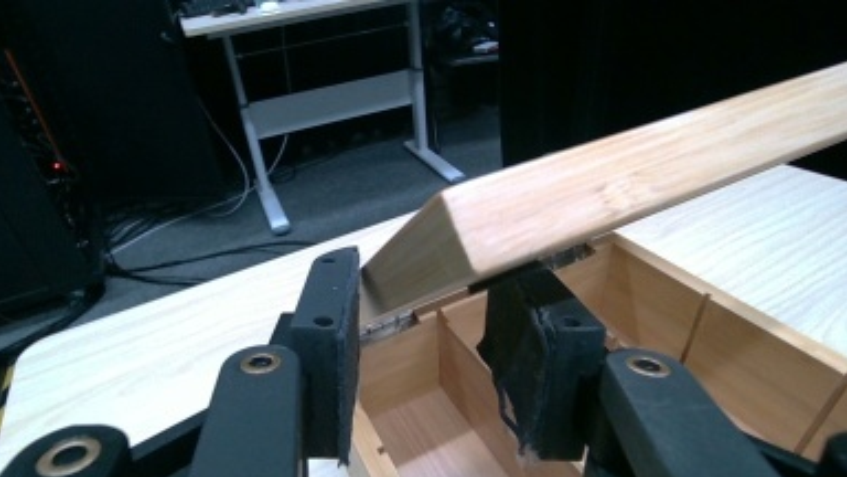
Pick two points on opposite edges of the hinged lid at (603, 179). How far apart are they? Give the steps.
Actual size: about 1.5 cm
Edge pixels: (589, 142), (621, 227)
Size in pixels = sqrt((621 - 589)^2 + (227 - 142)^2) = 91 px
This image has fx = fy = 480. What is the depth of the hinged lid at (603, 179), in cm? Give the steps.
Depth = focal length * actual size / size in pixels = 480 * 1.5 / 91 = 7.9 cm
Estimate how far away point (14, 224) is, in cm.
144.9
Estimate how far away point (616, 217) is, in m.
0.07
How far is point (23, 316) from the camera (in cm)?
157.5
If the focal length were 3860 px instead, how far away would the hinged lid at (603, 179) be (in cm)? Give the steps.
Depth = focal length * actual size / size in pixels = 3860 * 1.5 / 91 = 63.6 cm
